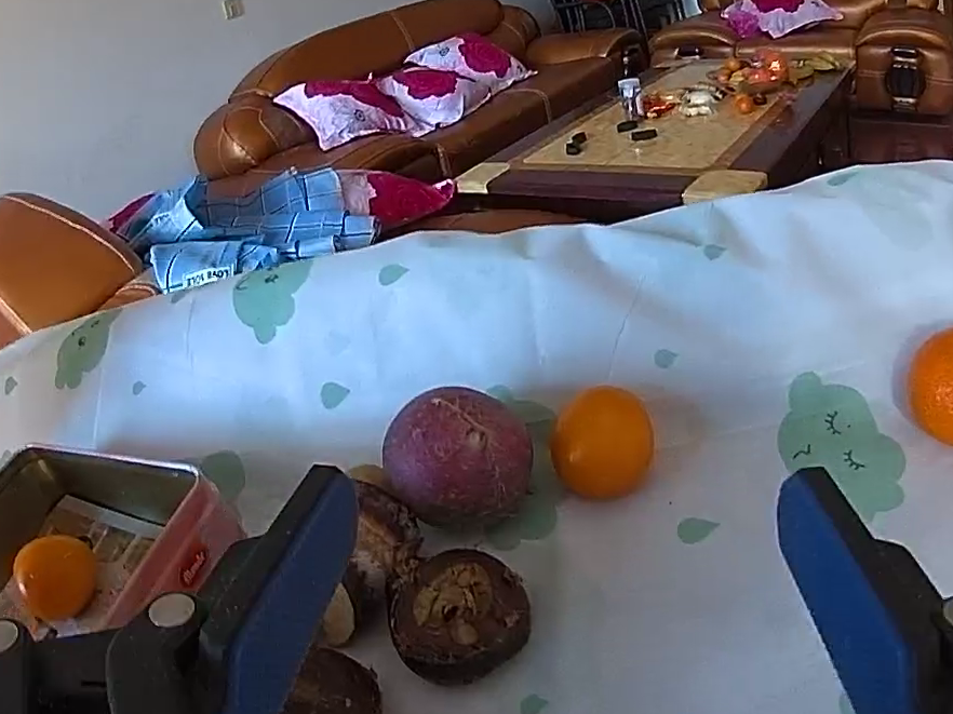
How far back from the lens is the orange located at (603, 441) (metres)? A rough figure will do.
Approx. 0.22 m.

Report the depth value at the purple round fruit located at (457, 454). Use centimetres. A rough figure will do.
Approx. 21 cm.

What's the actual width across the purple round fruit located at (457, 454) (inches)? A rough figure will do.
Approx. 2 in.

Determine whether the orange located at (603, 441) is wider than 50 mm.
No.

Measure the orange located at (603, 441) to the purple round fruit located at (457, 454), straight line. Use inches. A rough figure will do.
Approx. 2 in.

